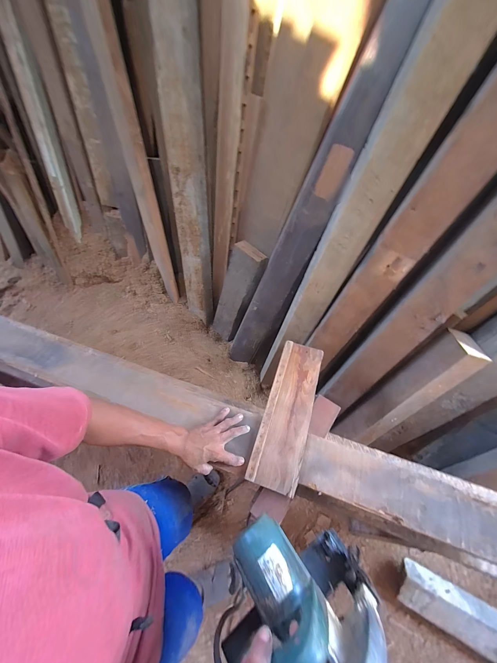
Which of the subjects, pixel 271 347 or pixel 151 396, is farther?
pixel 271 347

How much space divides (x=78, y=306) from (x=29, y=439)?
4.924ft

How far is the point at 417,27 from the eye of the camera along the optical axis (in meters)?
0.491

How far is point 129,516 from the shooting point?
477 millimetres

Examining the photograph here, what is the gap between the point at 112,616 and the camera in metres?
0.277

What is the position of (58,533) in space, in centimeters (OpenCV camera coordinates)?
(-19.5, 20.7, 23.7)

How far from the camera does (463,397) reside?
735 millimetres

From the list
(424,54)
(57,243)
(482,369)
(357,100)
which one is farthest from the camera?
(57,243)

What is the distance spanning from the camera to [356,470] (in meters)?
0.534

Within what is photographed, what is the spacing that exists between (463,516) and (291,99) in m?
1.178

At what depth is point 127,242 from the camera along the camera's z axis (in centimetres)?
119.8

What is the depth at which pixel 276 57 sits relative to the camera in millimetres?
669

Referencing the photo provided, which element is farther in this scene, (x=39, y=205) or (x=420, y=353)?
(x=39, y=205)

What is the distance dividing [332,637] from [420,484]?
34.9cm

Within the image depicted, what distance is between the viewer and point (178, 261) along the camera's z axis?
1210 millimetres

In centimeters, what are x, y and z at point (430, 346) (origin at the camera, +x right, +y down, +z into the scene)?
(59.2, 4.8, 75.2)

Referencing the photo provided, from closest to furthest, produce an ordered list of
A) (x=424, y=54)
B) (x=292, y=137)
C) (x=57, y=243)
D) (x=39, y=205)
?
1. (x=424, y=54)
2. (x=292, y=137)
3. (x=39, y=205)
4. (x=57, y=243)

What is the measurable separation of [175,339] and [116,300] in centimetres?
46.2

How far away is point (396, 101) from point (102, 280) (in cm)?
150.4

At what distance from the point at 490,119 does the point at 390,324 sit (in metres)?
0.486

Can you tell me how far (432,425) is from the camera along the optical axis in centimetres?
86.5

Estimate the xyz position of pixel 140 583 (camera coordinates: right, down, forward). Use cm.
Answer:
(-18.6, 43.3, 39.9)

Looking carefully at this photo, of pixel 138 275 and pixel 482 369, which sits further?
pixel 138 275
